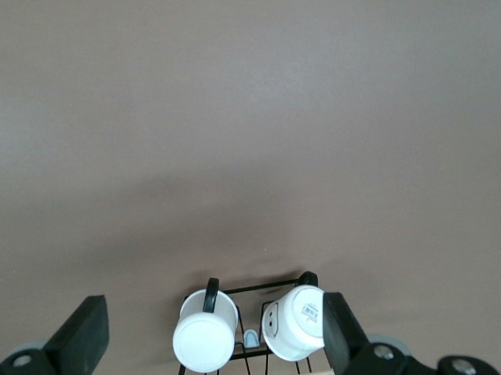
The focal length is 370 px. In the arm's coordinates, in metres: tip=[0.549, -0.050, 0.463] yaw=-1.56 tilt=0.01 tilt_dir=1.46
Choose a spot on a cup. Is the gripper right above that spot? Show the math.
Cup: pixel (205, 331)
Where the gripper would land: (233, 170)
Offset right in the picture ≈ -0.040 m
Offset up in the picture ≈ -0.211 m
Picture right, in the arm's axes = (cos(yaw), sin(yaw)) = (cos(-1.56), sin(-1.56)) = (0.011, -1.000)
Picture up, in the arm's axes = (-sin(yaw), cos(yaw)) = (1.000, 0.011)
Move = offset right · picture right + offset up · picture up = -0.040 · (0.011, -1.000) + (-0.211) · (1.000, 0.011) = (-0.211, 0.038) m
New position = tip + move = (0.549, -0.050) + (-0.211, 0.038) = (0.338, -0.012) m
Distance to move = √((-0.211)² + 0.038²) = 0.214 m
Lined up (within 0.02 m)? 0.214 ≥ 0.02, so no
